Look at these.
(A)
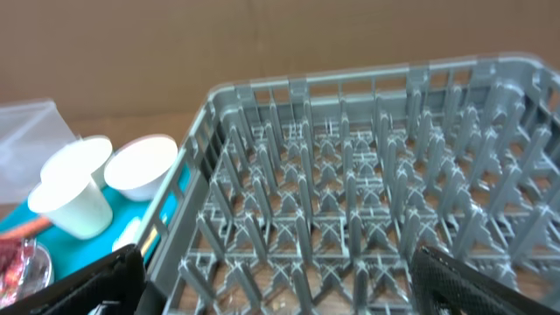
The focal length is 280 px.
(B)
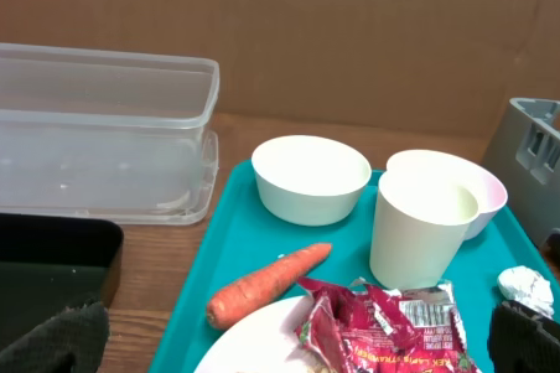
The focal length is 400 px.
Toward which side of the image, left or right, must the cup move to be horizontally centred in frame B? Left.
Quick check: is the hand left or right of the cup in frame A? Right.
